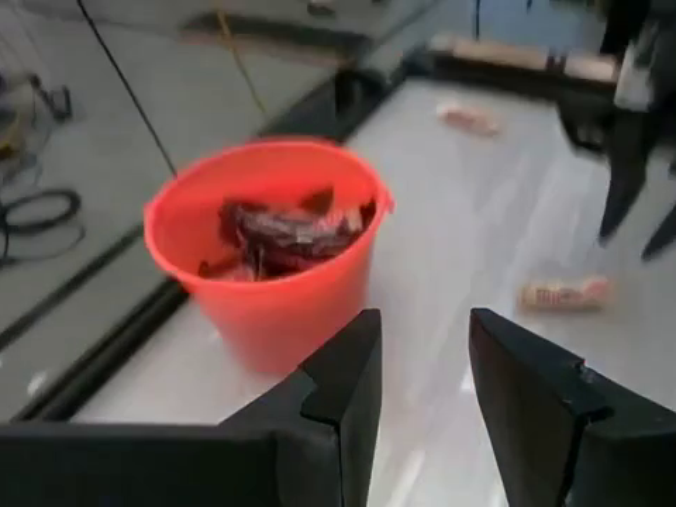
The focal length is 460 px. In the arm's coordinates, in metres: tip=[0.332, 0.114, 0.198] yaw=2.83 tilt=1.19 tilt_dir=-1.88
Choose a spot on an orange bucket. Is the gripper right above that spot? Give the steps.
Orange bucket: at (268, 247)
Going straight down, the gripper lands: below the image
Error right in the image: about -0.084 m
Error up in the image: about 0.151 m
Image right, in the arm's axes = (cos(yaw), sin(yaw)) = (cos(2.83), sin(2.83)) = (-0.952, 0.307)
Image up, in the arm's axes = (-sin(yaw), cos(yaw)) = (-0.307, -0.952)
Move = error right * image right + error up * image up = -0.084 * (-0.952, 0.307) + 0.151 * (-0.307, -0.952) = (0.034, -0.170) m
Goal = tip + move = (0.332, 0.114) + (0.034, -0.170) = (0.366, -0.056) m
Length of the move = sqrt(0.034^2 + (-0.170)^2) = 0.173 m
Lined up (within 0.02 m)? 0.173 >= 0.02, so no
